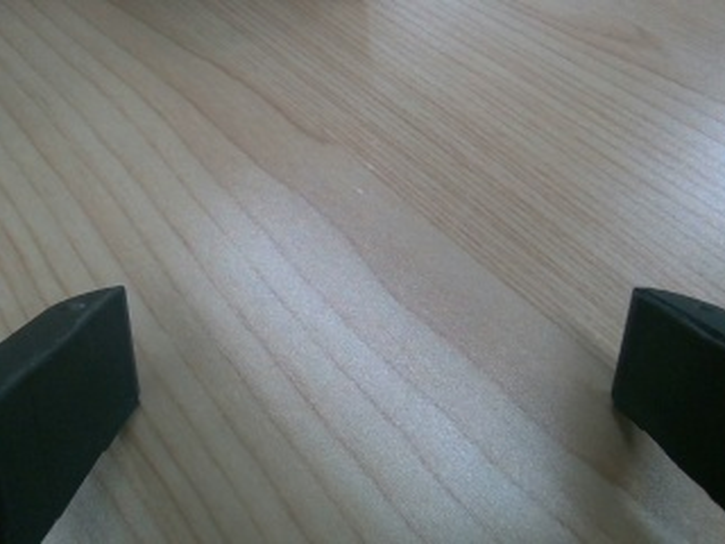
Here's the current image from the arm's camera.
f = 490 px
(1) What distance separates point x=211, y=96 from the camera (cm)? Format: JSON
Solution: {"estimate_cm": 13}
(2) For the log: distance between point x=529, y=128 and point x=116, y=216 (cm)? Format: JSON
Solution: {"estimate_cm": 10}
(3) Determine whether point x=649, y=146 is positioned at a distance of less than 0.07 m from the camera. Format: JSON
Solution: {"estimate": false}
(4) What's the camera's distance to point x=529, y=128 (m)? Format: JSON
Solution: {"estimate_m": 0.13}
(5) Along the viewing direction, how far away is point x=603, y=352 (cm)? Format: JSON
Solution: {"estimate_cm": 10}
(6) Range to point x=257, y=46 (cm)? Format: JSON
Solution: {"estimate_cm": 14}
